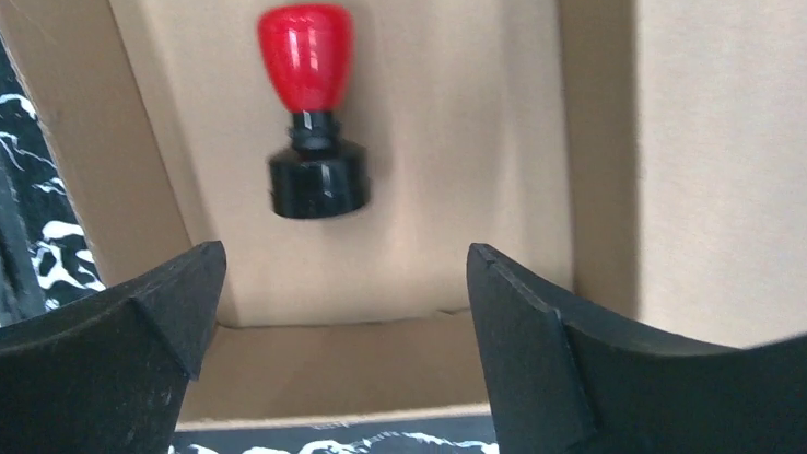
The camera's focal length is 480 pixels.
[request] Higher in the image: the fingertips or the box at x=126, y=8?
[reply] the box at x=126, y=8
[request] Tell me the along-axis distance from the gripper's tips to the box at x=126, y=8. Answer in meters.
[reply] 0.104 m
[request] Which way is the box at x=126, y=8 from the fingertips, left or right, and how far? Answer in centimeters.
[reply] 9.1 cm left
